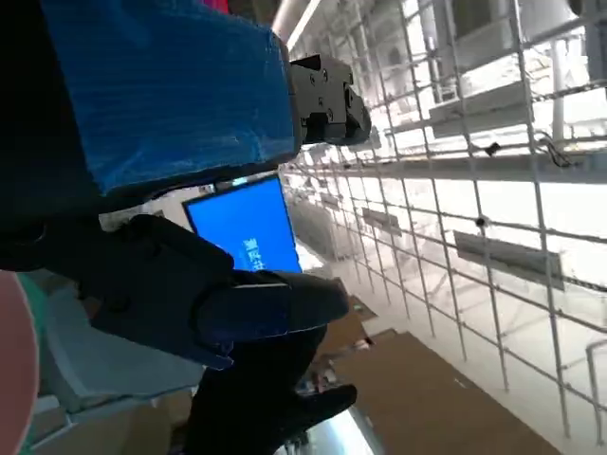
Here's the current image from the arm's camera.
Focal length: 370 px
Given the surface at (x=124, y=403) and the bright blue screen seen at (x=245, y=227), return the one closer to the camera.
The closer one is the surface at (x=124, y=403).
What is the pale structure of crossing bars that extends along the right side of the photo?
It is a wire grid panel.
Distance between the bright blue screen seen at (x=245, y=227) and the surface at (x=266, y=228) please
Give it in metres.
Best guess: 0.08 m.
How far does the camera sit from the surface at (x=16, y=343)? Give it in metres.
Maybe 0.30 m.
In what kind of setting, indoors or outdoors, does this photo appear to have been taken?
Indoors
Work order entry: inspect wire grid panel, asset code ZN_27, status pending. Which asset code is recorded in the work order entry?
ZN_27
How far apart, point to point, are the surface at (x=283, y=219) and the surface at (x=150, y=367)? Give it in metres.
Around 0.66 m.
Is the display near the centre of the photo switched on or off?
Switched on
